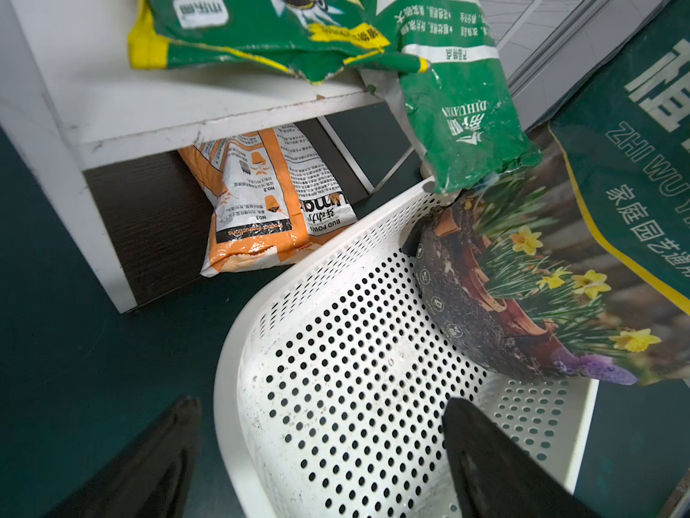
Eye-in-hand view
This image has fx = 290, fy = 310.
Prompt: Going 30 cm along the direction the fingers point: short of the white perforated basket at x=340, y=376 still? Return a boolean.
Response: False

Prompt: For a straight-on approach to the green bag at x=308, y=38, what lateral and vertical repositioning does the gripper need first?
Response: 0.5 cm left, 10.4 cm up.

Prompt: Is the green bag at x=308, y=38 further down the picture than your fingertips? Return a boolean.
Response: False.

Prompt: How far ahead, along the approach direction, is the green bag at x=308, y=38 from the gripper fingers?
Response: Roughly 5.6 cm.

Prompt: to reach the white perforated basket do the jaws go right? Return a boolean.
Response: True

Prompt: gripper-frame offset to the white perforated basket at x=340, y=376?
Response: 1.6 cm right, 12.7 cm down, 12.5 cm forward.

